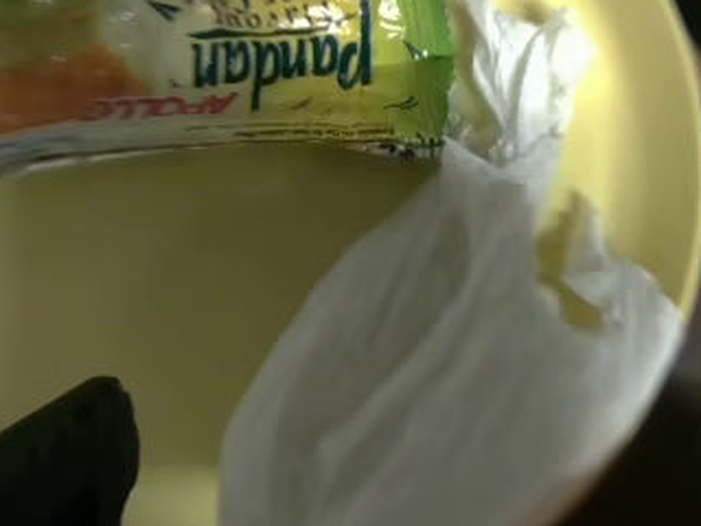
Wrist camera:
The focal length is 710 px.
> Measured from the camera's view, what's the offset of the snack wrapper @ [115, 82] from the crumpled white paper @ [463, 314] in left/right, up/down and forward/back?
Left 2.9 inches, then up 1.8 inches, then forward 1.0 inches.
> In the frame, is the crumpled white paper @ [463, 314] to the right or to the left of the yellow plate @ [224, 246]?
Right.
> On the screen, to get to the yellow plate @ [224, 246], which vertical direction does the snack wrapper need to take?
Down.
